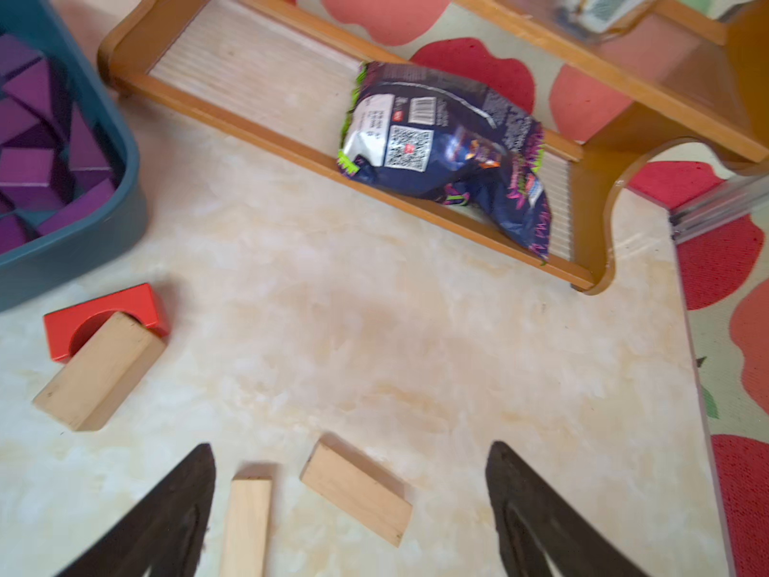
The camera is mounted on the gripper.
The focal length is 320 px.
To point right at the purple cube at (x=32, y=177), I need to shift 21.3 cm to the left and 4.8 cm up.
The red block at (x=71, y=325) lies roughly 19.4 cm from the fingertips.
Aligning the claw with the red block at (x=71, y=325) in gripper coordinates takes 16.7 cm to the left and 2.2 cm down.
